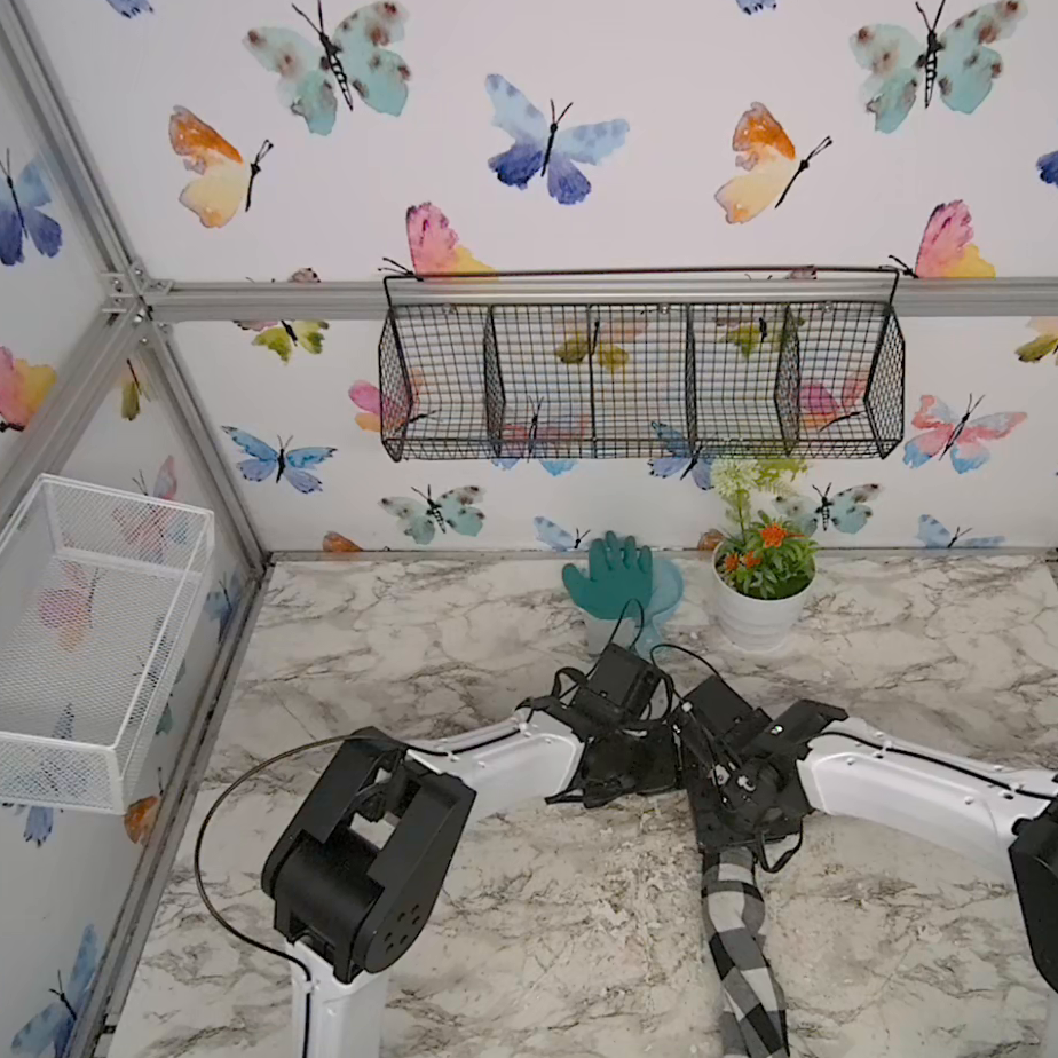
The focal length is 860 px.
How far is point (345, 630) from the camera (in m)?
1.159
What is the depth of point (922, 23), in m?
0.777
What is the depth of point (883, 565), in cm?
122.8
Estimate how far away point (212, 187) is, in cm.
87.7
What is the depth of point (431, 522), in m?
1.237
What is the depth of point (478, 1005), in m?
0.848
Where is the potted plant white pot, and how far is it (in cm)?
(763, 576), 102.5 cm
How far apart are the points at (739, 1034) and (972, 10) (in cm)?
94.6
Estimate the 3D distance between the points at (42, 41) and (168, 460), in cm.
43.3
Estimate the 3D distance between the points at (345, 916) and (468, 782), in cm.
10.9
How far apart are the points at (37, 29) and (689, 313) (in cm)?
64.8
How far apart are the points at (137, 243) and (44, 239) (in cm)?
9.5
